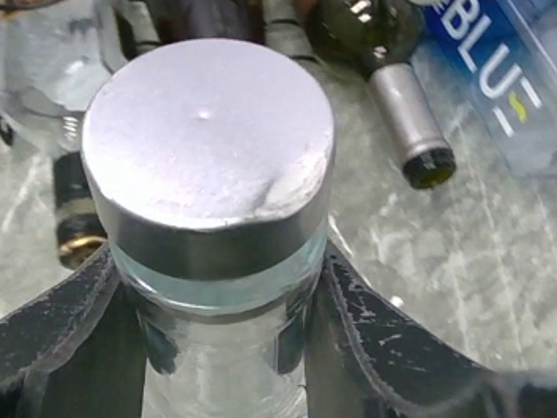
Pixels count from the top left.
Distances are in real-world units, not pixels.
> What distance is there between the spot at pixel (111, 294) and the spot at pixel (283, 259)?
3 cm
> How far does the camera sit from the spot at pixel (111, 294)?
10 cm
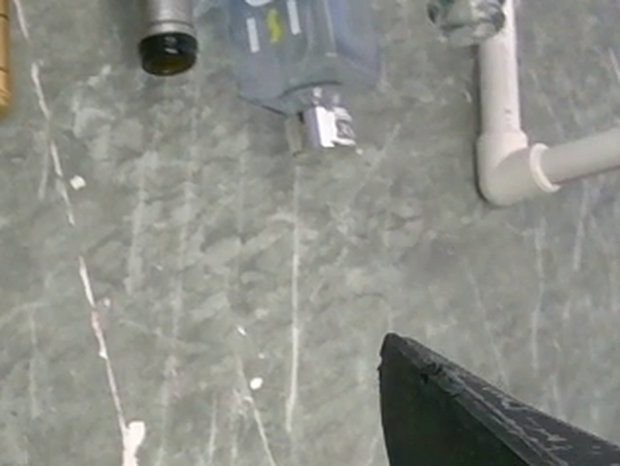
> What distance is there between the spot at pixel (249, 423) and the spot at pixel (137, 206)?
13 cm
> How far does the camera sit from the spot at pixel (249, 423)?
44 cm
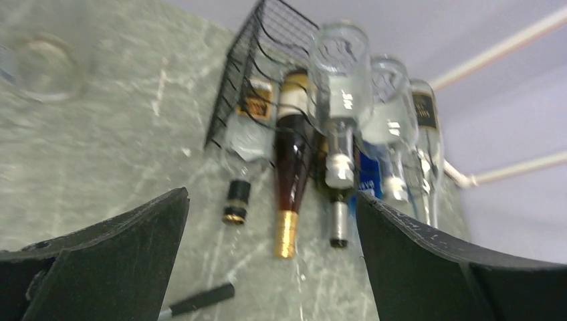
> What distance is there between the spot at pixel (550, 90) and the spot at pixel (487, 180)?
27 cm
> How far does the camera sit from the spot at pixel (511, 157)?
79 cm
